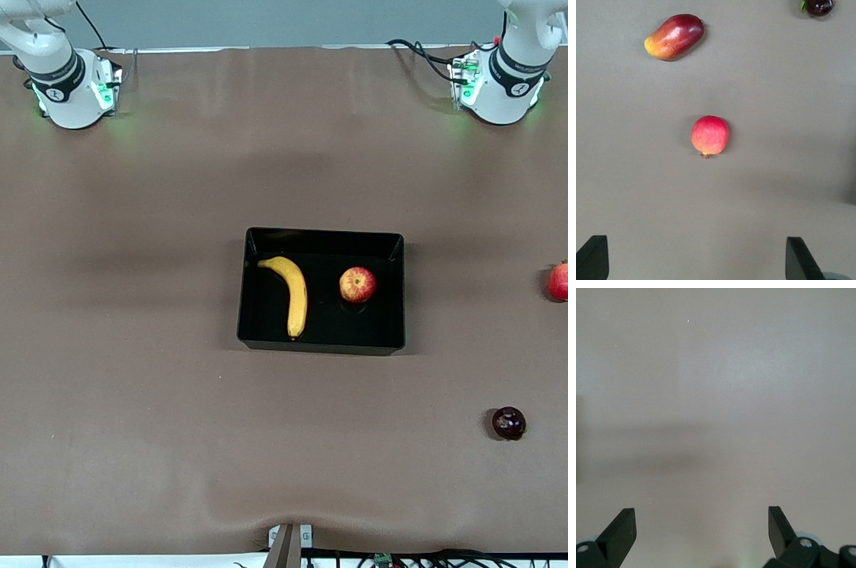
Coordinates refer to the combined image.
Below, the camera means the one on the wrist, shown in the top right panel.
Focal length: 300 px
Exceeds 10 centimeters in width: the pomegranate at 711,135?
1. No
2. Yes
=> 1.
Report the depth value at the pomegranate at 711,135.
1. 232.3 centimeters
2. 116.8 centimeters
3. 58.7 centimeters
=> 3.
